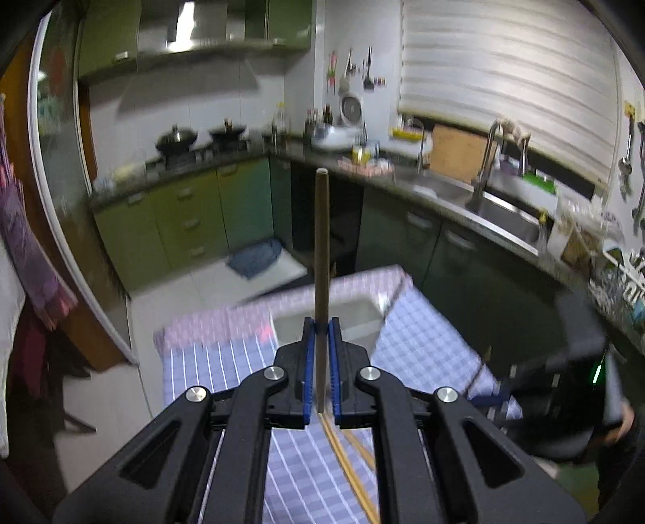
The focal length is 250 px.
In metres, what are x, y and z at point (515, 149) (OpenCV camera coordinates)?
(1.066, -0.627, 0.927)

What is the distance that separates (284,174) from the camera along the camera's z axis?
156.0cm

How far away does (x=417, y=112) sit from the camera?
127.5cm

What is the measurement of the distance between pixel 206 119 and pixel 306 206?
1190mm

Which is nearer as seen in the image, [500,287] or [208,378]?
[208,378]

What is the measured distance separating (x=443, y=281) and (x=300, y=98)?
6.088 ft

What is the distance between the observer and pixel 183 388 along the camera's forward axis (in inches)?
14.15

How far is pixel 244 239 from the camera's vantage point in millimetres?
1891

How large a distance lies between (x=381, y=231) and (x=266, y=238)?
3.846 ft

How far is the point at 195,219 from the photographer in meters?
1.525

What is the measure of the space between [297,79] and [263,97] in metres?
0.351

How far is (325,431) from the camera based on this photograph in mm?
320

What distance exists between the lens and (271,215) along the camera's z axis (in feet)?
6.345

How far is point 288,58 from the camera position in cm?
166.3

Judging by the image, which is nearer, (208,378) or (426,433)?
(426,433)

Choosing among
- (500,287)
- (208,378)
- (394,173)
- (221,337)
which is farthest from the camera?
(394,173)

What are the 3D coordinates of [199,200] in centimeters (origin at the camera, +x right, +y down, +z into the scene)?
(-80.0, -42.6, 147.5)
